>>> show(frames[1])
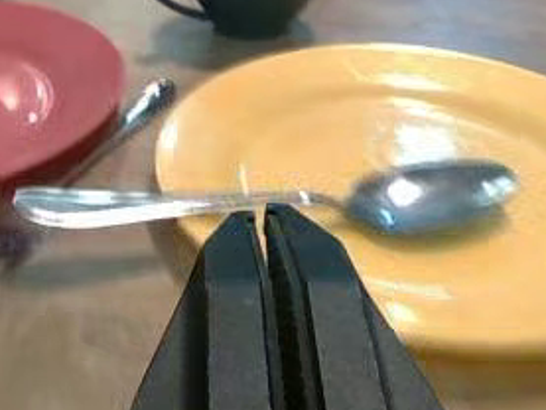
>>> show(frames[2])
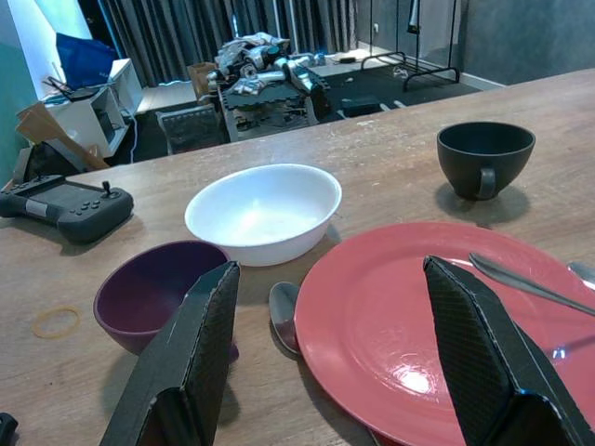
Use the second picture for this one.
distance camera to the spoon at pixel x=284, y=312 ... 30.1 centimetres
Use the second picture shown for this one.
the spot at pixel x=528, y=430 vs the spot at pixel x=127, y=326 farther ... The spot at pixel x=127, y=326
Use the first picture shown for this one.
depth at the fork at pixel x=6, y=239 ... 30.5 centimetres
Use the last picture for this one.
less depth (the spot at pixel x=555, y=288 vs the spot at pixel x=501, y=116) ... The spot at pixel x=555, y=288
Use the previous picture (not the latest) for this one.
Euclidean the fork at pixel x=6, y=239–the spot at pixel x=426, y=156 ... 18.0 centimetres
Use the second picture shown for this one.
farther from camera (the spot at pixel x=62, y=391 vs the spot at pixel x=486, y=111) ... The spot at pixel x=486, y=111
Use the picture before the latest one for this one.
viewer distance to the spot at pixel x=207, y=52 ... 46.3 centimetres
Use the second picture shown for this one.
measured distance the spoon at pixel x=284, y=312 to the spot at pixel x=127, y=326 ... 11.5 centimetres
